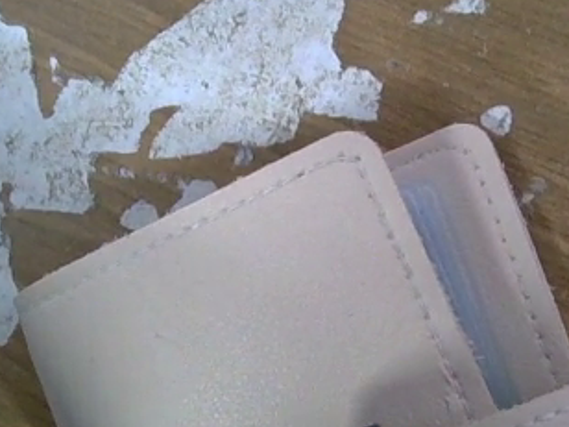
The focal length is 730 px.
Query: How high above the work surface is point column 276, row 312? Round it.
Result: 0.02 m.
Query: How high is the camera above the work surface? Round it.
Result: 0.11 m.
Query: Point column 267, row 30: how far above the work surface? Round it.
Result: 0.00 m.
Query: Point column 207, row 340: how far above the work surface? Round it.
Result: 0.02 m.
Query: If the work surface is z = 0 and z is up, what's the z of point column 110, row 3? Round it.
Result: 0.00 m.
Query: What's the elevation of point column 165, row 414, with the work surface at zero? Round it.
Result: 0.02 m.
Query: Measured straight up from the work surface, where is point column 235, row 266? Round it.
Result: 0.02 m.
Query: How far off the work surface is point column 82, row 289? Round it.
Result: 0.02 m.
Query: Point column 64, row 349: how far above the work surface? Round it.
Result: 0.02 m.
